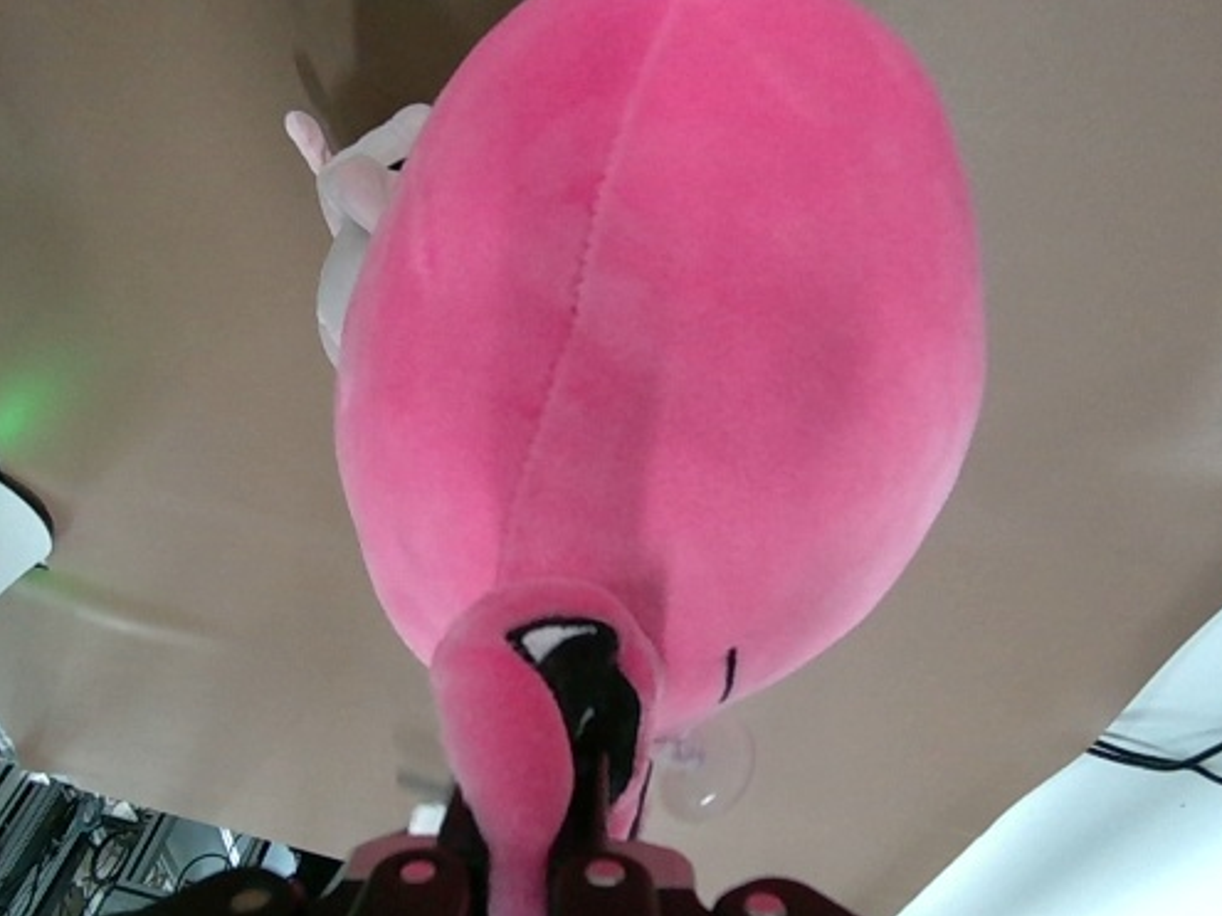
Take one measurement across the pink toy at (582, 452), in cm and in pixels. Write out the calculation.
Real span ≈ 11.2 cm
Endpoints: (361, 280), (829, 643)
Span in pixels = √((829 - 361)² + (643 - 280)²) = 592 px
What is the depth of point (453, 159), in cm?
17.3
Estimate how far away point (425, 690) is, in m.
0.99
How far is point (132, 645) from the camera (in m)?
1.08
